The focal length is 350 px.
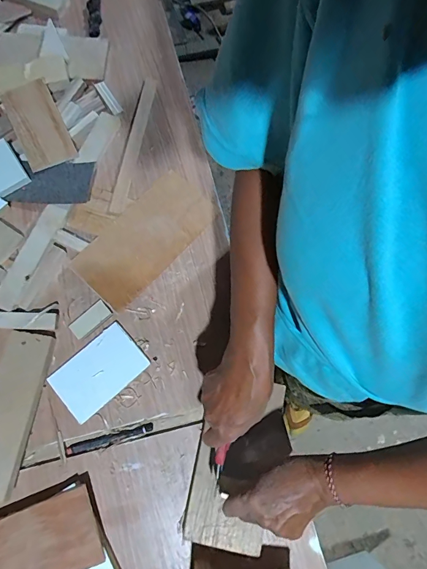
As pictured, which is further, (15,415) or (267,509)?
(15,415)

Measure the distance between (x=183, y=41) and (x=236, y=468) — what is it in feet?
5.568

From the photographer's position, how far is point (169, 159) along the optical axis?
0.577 metres

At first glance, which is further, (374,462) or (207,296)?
(207,296)

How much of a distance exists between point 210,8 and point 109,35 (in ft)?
4.056

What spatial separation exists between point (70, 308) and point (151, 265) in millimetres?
133

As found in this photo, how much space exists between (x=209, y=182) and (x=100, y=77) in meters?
0.272

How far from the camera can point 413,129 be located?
0.173 meters

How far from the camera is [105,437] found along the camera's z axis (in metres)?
0.465

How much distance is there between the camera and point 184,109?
1.996 ft

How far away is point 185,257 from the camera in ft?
1.755

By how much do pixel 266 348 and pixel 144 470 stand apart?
0.260 meters

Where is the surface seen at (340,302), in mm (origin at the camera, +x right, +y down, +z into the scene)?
(88, 14, 253)

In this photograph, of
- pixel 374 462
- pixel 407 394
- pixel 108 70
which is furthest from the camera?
pixel 108 70

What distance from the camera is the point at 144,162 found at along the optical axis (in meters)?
0.569

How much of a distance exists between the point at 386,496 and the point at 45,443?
405mm

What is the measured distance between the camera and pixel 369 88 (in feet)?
0.575

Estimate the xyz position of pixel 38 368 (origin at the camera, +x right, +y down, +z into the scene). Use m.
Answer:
(-0.244, 0.117, 0.471)

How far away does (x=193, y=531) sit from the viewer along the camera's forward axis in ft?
1.393

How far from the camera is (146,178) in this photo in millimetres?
559

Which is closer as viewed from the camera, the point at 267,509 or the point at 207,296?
the point at 267,509

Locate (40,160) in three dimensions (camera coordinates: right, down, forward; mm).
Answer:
(-268, -190, 536)

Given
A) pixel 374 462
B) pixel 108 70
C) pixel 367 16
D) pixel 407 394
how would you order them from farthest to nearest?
pixel 108 70 → pixel 374 462 → pixel 407 394 → pixel 367 16
